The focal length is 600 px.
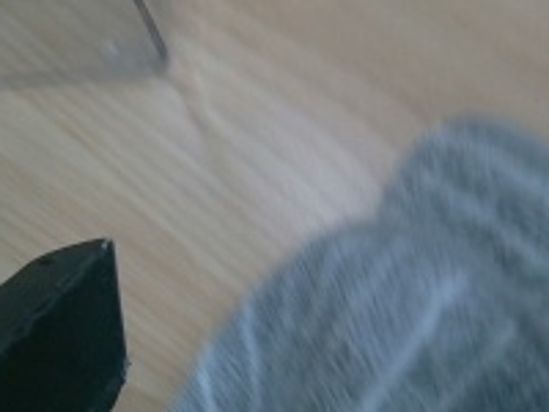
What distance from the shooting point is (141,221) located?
199 mm

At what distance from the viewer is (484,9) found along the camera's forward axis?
21.3cm

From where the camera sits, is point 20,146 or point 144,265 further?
point 20,146

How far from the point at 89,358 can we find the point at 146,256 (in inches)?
4.23

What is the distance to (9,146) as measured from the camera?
21.7 cm

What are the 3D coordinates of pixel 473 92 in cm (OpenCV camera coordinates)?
(6.8, -3.9, 20.0)

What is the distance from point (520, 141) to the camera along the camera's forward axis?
0.189 metres

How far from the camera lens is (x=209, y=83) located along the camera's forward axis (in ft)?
0.709

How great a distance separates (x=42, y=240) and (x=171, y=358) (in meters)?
0.060

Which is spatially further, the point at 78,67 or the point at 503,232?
the point at 78,67

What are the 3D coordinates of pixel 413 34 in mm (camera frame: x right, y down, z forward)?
(50, -61, 213)

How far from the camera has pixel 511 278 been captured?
163 millimetres

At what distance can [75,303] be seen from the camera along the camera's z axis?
0.084 meters

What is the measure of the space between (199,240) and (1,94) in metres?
0.097

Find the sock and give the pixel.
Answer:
(407, 383)

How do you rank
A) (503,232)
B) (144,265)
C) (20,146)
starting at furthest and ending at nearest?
(20,146), (144,265), (503,232)

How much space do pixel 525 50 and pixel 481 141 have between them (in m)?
0.043

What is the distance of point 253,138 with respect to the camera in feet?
0.672
